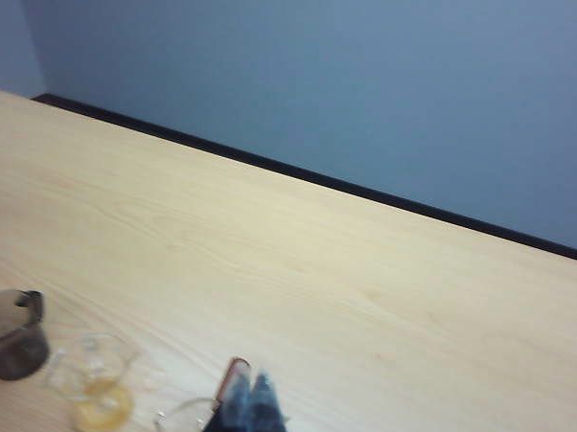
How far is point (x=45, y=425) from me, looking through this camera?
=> 36.8 centimeters
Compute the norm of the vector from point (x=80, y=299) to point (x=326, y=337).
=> 26.8 centimeters
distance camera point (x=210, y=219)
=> 60.2 centimeters
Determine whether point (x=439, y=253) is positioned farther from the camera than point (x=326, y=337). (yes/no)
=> Yes
